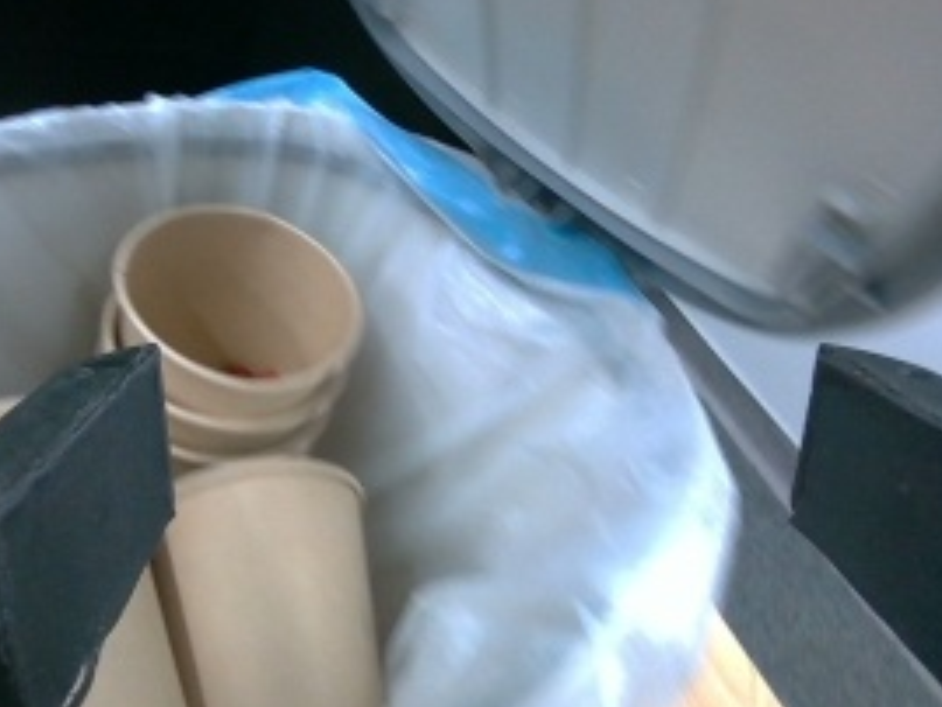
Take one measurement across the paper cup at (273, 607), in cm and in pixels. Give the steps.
Real size ≈ 5.3 cm
Edges: (171, 619), (369, 596)
Apparent size = √((369 - 171)² + (619 - 596)²) = 199 px
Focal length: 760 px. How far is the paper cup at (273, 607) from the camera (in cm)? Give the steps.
Distance from the camera = focal length · real size / apparent size = 760 · 5.3 / 199 = 20.2 cm
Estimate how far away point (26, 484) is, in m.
0.064
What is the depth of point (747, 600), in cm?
128.7
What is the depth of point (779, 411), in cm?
152.4
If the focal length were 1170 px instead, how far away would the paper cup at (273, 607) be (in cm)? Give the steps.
Distance from the camera = focal length · real size / apparent size = 1170 · 5.3 / 199 = 31.2 cm
